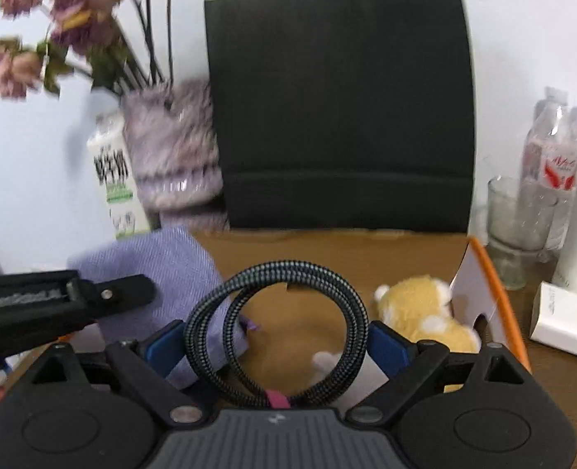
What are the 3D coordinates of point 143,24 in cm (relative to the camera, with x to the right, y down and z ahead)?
(-14.5, -21.8, 23.3)

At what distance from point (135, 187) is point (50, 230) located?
0.563 metres

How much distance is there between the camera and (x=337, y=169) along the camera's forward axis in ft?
0.947

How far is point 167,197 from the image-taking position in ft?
1.113

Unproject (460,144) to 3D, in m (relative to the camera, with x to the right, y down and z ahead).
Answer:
(0.150, -0.080, 0.231)

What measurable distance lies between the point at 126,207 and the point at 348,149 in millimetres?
325

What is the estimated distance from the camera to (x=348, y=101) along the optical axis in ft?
0.848

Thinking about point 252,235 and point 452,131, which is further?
point 252,235

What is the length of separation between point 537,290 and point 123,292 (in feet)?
1.196

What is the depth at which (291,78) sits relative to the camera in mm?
265

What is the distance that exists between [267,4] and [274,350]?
32.9cm

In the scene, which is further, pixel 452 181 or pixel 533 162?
pixel 533 162

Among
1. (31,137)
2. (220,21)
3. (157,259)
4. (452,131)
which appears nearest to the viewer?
(157,259)

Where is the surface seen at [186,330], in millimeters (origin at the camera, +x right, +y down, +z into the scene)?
(-42, 39, 118)

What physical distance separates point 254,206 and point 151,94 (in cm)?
17.2

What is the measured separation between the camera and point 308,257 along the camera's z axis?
1.045ft

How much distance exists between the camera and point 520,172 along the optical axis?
32.3 centimetres

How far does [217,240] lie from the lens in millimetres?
343

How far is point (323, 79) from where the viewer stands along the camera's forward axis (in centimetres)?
25.7

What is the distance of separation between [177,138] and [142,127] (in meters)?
0.045

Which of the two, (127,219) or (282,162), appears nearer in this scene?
(282,162)

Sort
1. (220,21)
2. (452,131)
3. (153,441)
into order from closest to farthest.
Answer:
(153,441), (452,131), (220,21)

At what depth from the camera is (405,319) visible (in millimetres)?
206
